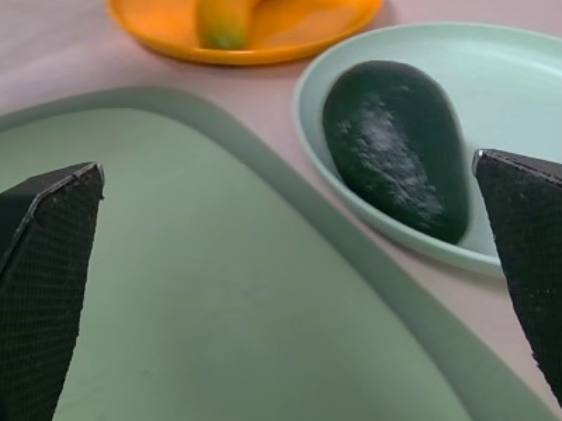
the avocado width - 5.5 centimetres
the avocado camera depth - 23.9 centimetres
